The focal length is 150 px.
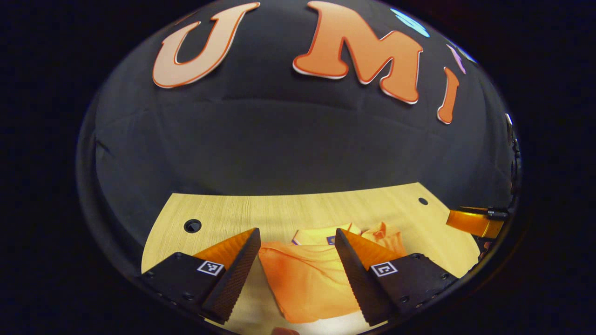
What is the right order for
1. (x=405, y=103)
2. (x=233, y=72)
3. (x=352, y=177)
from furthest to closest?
(x=352, y=177) → (x=405, y=103) → (x=233, y=72)

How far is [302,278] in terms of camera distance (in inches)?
8.73

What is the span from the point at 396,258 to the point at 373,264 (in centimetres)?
1.6

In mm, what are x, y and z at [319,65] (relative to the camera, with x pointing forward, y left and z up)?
(234, -45, 250)

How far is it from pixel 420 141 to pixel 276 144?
52.4 cm

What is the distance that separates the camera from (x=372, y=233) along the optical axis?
0.329m

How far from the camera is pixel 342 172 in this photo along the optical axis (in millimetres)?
446

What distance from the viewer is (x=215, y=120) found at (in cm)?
28.7

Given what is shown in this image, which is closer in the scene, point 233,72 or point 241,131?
point 233,72

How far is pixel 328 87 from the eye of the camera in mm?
278

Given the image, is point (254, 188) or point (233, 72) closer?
point (233, 72)

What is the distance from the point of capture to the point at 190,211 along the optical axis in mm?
345

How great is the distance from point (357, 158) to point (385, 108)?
0.189m

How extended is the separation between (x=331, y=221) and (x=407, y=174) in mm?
446

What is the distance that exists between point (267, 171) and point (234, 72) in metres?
0.296

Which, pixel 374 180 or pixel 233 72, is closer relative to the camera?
pixel 233 72

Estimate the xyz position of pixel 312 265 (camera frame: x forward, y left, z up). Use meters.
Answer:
(0.250, -0.031, -0.223)

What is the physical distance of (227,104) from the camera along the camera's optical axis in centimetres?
27.0

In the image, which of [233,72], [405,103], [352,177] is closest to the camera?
[233,72]

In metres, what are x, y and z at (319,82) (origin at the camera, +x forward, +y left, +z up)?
(0.268, -0.047, 0.217)

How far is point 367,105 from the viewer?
311mm

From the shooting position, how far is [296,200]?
17.79 inches

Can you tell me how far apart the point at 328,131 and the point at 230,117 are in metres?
0.236
